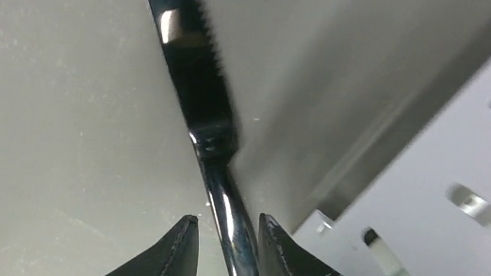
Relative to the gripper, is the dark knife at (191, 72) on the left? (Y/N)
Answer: Y
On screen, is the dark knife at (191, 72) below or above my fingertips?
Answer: above
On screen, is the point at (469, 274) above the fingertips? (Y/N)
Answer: N
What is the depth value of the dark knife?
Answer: ~5.8 in
